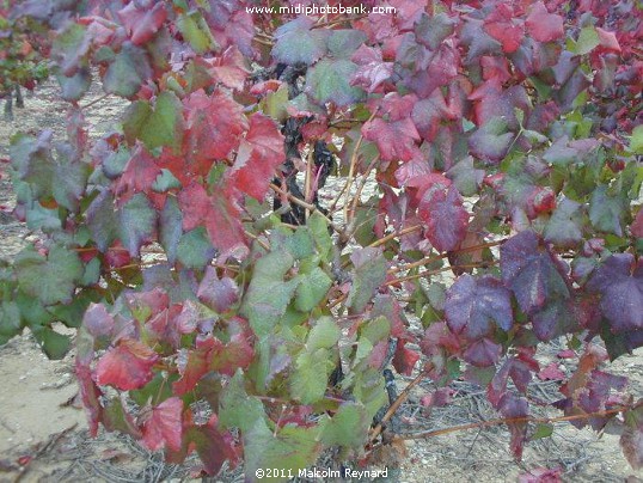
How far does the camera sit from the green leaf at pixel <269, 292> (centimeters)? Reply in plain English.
Along the camera's viewing axis, the green leaf at pixel <269, 292> is 160.5 centimeters out.
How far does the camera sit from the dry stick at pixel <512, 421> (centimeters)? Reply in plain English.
Along the camera's viewing axis, the dry stick at pixel <512, 421> is 208.6 centimeters out.
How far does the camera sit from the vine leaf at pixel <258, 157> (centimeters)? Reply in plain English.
Along the camera's viewing axis, the vine leaf at pixel <258, 157> is 162.0 centimeters out.
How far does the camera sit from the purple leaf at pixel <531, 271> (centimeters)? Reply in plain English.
Along the camera's viewing axis, the purple leaf at pixel <531, 271> is 167.9 centimeters out.
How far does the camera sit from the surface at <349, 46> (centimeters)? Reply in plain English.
Along the camera's viewing axis, the surface at <349, 46> is 197.4 centimeters out.
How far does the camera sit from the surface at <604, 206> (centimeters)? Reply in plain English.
Along the camera's viewing axis, the surface at <604, 206> is 168.7 centimeters out.
